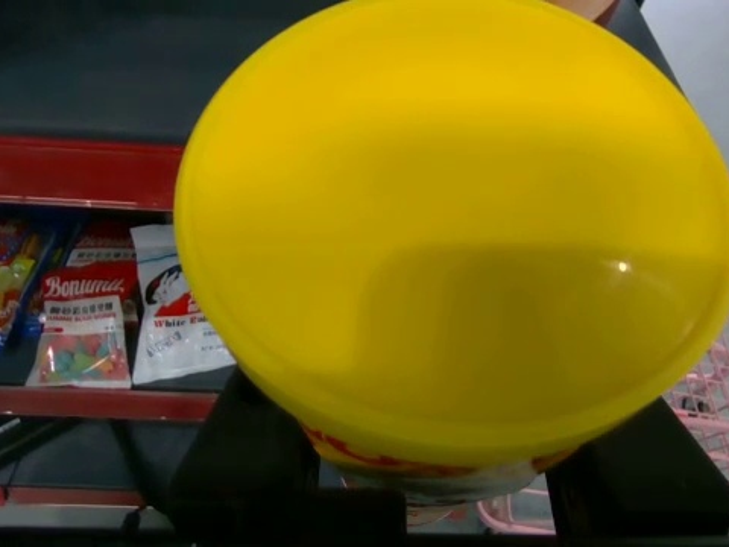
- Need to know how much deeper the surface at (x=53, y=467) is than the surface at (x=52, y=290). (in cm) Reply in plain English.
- The surface at (x=53, y=467) sits 29.1 cm further back.
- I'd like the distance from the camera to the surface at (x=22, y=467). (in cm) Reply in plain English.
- It's about 97.1 cm away.
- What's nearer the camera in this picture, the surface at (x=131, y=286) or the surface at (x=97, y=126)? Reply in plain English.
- It's the surface at (x=97, y=126).
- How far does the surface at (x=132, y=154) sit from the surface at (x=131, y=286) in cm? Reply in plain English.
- I'd say 43.1 cm.
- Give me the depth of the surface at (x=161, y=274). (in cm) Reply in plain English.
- Around 68.5 cm.
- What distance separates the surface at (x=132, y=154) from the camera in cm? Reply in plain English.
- Around 29.7 cm.
